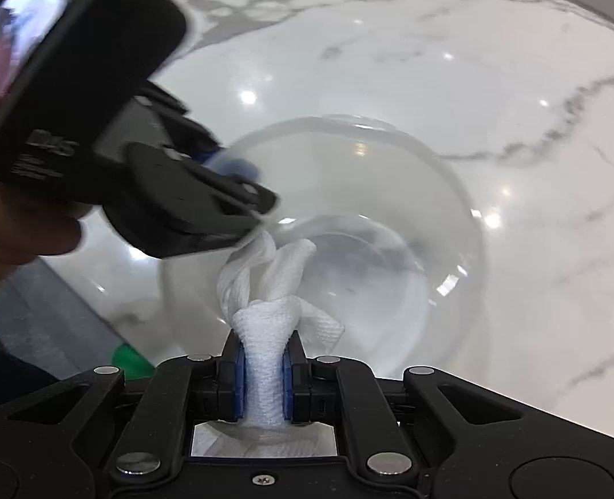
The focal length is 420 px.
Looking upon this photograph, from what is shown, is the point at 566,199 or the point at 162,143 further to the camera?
the point at 566,199

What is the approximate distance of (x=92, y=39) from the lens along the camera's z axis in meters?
0.088

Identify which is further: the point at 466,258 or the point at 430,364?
the point at 466,258

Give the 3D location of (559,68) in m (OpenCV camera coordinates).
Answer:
(0.263, -0.179, 0.354)

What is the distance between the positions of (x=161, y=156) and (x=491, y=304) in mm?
220

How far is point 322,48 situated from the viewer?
38.7 cm

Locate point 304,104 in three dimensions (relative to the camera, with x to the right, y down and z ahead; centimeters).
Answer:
(-0.1, -12.4, 35.4)

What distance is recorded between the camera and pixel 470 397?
0.080 m

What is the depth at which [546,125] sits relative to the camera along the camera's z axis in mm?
324

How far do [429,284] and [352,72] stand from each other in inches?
8.24

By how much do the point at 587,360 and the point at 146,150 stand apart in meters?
0.290

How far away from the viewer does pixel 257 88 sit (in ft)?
1.212

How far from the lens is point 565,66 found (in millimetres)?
355

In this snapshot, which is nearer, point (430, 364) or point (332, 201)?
point (430, 364)

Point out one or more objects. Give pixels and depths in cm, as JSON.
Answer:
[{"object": "white cloth", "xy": [268, 305], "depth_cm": 13.0}]

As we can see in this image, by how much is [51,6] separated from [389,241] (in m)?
0.247

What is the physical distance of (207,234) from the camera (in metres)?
0.158

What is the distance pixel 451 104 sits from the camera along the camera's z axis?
0.341 metres
